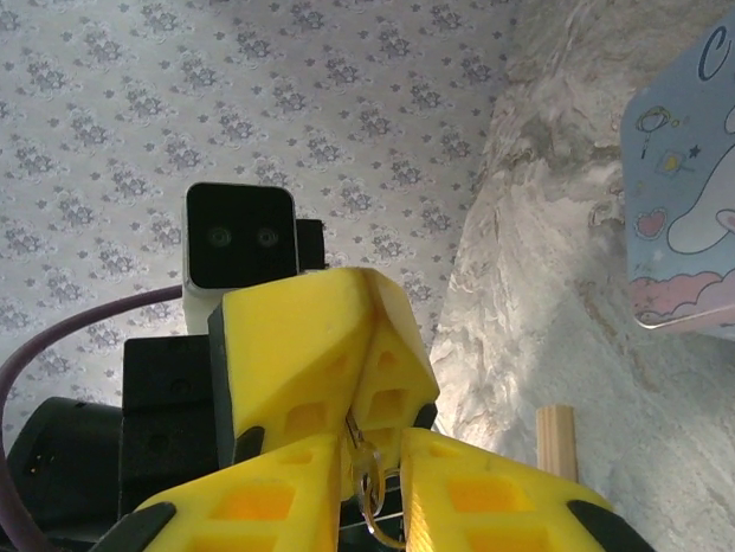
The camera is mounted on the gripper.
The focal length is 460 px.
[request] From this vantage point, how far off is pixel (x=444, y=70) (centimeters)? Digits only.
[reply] 66.7
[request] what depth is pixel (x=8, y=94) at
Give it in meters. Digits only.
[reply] 0.627
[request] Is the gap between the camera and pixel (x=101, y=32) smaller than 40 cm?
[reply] No
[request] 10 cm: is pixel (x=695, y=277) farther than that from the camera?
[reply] Yes
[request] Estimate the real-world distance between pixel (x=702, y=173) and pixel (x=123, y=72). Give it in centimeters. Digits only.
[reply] 69.2
